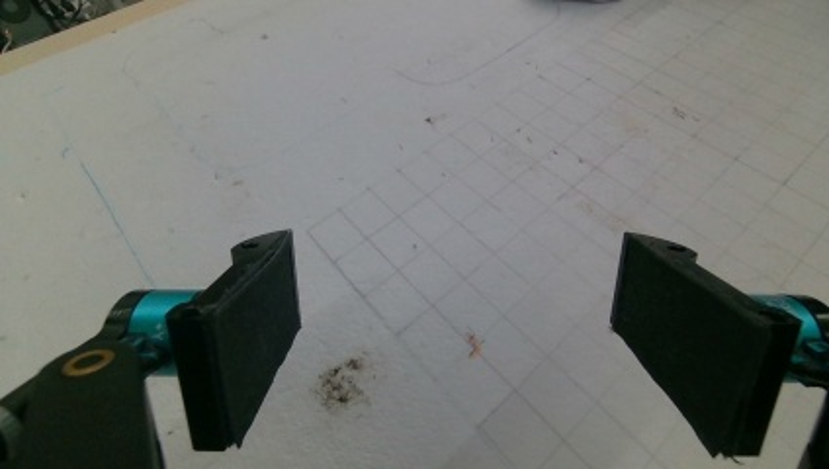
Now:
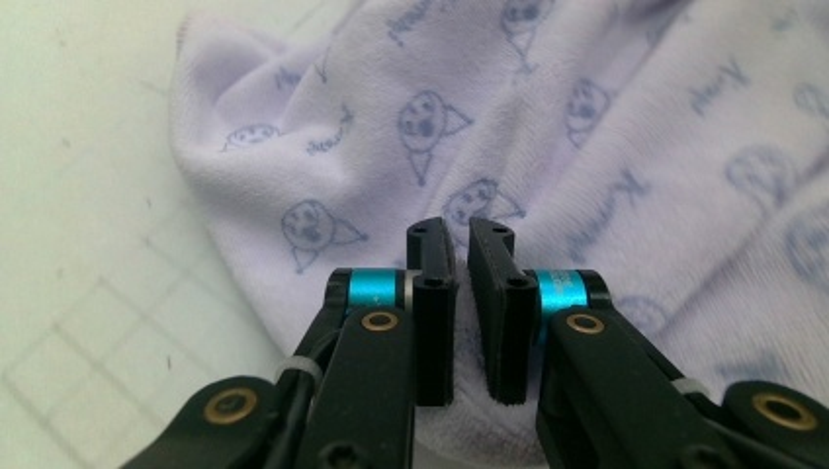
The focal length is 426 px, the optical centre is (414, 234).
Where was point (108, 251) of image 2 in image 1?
[372, 171]
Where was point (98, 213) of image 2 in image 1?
[365, 147]
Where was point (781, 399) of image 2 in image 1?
on the gripper
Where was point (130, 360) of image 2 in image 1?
[387, 239]
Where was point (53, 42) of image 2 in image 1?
[333, 35]
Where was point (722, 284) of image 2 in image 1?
out of view
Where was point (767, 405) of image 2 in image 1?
on the gripper
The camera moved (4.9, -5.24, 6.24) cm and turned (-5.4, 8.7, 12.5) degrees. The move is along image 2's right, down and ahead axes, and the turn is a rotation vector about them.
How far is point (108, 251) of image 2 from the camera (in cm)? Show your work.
Same point in image 1: (372, 171)
Lens distortion: small
With the camera's turn undone = (372, 171) rotated by (5.4, -8.7, -12.5) degrees = (286, 145)
Shift in x = 286 - 108 = 178 px
Pixels from centre = 286 - 414 = -128 px
Depth = (focal length · move right - pixels from centre · move ahead) / shift = (426 · 4.9 - (-128) · 6.24) / 178 = (2087.4 - (-798.72)) / 178 = 2886.12 / 178 = 16.2 cm
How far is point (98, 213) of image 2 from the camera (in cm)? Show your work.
Same point in image 1: (365, 147)
Lens distortion: small
With the camera's turn undone = (365, 147) rotated by (5.4, -8.7, -12.5) degrees = (273, 122)
Shift in x = 273 - 98 = 175 px
Pixels from centre = 273 - 414 = -141 px
Depth = (focal length · move right - pixels from centre · move ahead) / shift = (426 · 4.9 - (-141) · 6.24) / 175 = (2087.4 - (-879.84)) / 175 = 2967.24 / 175 = 17.0 cm
